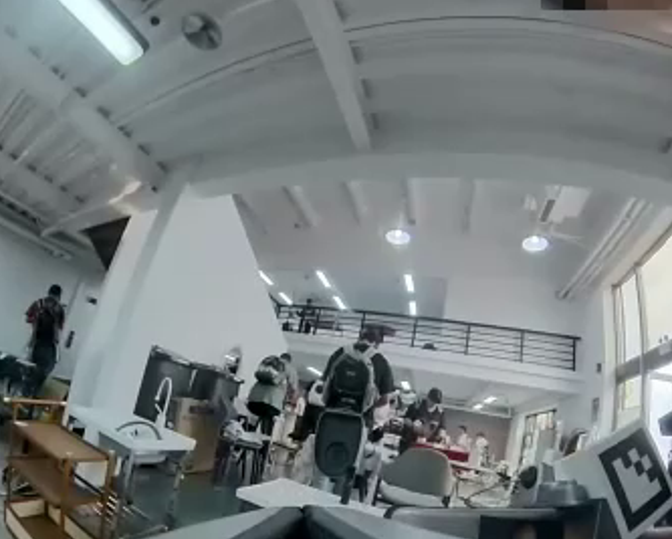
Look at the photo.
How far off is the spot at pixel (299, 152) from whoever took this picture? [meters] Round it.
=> 2.22 m.
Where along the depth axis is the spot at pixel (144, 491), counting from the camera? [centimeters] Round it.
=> 160 cm.
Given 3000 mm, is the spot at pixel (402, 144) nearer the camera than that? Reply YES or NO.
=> YES.
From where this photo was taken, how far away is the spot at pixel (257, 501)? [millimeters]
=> 927 mm.
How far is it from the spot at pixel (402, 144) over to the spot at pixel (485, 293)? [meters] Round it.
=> 6.99 m.
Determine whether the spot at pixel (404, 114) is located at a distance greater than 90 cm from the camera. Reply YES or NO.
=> YES.
